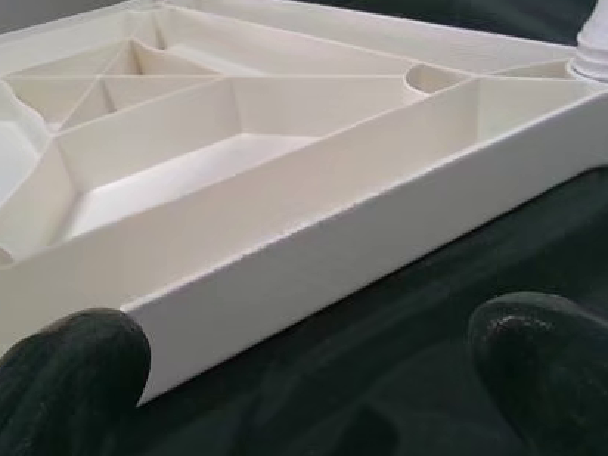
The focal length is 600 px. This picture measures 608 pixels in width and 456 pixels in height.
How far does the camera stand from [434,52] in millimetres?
268

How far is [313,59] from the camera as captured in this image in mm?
310

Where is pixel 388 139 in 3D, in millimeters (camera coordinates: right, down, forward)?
(28, -29, 202)

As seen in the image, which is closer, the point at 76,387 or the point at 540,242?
the point at 76,387

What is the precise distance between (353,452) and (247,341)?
40 mm

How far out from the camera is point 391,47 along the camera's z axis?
0.951ft

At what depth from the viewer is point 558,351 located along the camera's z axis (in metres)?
0.080

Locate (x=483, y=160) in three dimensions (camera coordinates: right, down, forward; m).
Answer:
(0.050, -0.019, 0.173)

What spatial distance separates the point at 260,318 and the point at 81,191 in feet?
0.426

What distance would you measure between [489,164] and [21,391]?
0.473 feet

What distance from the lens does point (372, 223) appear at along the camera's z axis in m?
0.159

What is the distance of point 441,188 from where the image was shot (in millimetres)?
168

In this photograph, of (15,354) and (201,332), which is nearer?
(15,354)

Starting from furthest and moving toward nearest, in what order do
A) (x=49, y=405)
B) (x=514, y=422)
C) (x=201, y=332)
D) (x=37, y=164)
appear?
(x=37, y=164), (x=201, y=332), (x=514, y=422), (x=49, y=405)

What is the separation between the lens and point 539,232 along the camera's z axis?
7.39 inches

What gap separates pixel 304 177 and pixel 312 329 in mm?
50

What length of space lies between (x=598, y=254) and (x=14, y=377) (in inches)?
6.32

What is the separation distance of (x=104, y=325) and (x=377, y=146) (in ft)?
0.435

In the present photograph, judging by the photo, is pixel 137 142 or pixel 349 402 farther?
pixel 137 142

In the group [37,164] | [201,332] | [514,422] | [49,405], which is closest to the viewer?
[49,405]

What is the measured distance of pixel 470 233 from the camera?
0.190 metres

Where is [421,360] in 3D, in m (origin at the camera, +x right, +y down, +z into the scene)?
(0.029, 0.034, 0.152)

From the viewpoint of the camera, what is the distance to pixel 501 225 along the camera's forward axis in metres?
0.192
